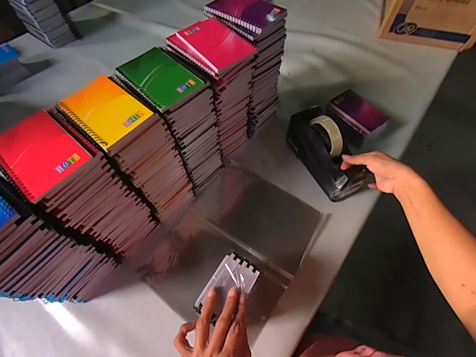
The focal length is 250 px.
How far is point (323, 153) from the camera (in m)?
0.505
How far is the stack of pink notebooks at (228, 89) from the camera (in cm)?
52.9
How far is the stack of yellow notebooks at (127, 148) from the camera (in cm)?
45.7
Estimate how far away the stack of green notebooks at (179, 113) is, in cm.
49.5
